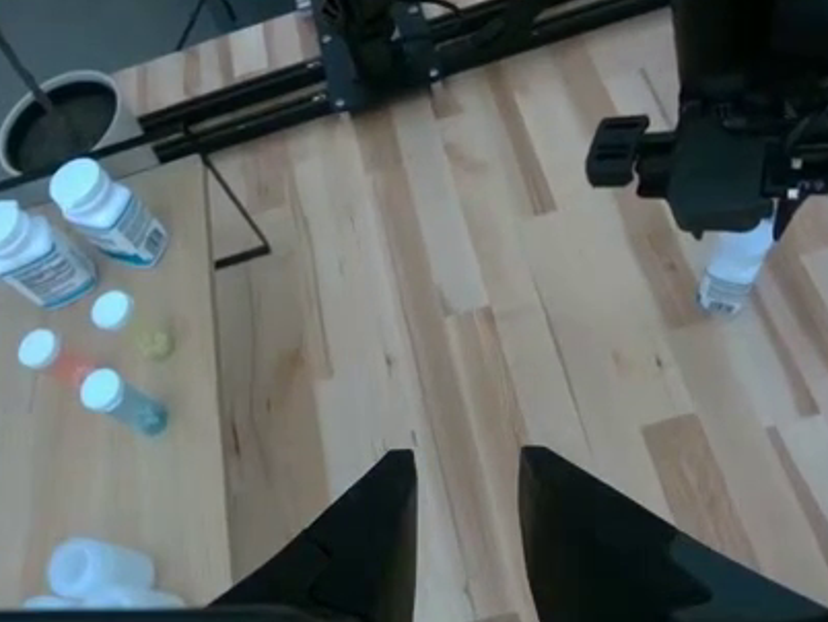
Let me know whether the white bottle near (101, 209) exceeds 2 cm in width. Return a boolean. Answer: true
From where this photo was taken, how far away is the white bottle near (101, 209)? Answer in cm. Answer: 47.2 cm
